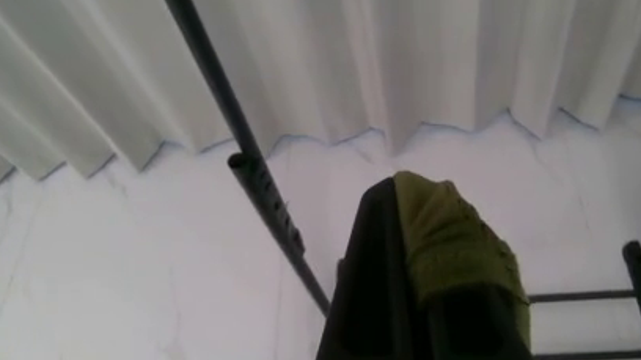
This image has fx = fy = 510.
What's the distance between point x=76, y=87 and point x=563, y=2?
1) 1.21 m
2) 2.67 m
1) 1.21 m
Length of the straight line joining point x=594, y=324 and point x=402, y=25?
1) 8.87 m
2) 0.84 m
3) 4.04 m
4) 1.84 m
2) 0.84 m
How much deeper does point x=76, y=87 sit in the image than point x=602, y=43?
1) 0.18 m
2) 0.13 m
1) 0.18 m
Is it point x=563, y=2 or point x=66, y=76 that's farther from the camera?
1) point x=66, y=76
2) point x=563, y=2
1) point x=66, y=76
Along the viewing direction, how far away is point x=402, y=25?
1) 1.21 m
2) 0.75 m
1) 1.21 m
